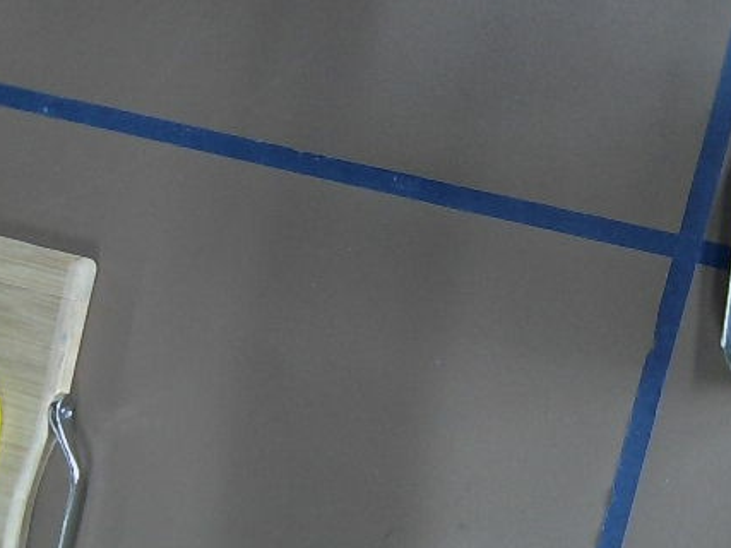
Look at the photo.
- The point at [478, 502] — depth in centimetres? Just the number.
= 33.8
- The point at [112, 405] — depth in centimetres? Just the number.
= 36.1
- Report the depth value at the point at [348, 84]. In centimetres, please. Just the number.
= 34.8
- Let me know the depth of the point at [303, 211]. In centimetres, please. Just the number.
= 35.0
- Let me know whether the point at [546, 401] is farther from the camera than 24 cm.
= Yes
- What's the range from the camera to the point at [723, 427] in centimetres? Just the number.
= 32.3
- Q: distance between the point at [478, 502] and the point at [723, 427] in centimetres? Just the number.
= 10.8
- What is the depth value of the point at [613, 136] in centimetres? Just the number.
= 33.1
